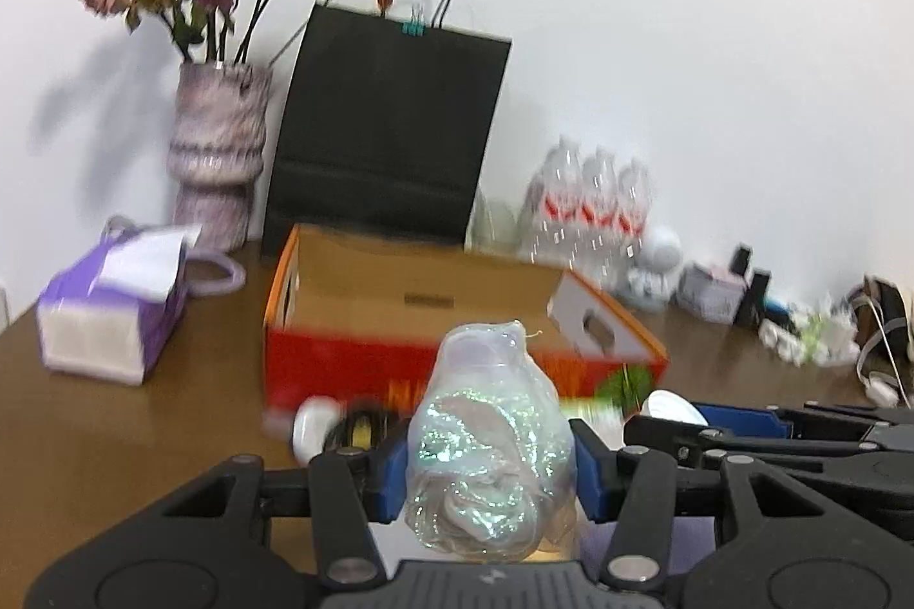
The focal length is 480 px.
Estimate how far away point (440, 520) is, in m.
0.119
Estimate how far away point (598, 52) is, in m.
0.644
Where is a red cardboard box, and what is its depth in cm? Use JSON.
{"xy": [359, 313], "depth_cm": 49.7}
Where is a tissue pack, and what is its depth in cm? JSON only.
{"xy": [98, 330], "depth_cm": 26.2}
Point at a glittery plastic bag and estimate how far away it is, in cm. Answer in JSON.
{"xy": [491, 461], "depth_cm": 12.4}
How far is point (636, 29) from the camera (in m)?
0.638
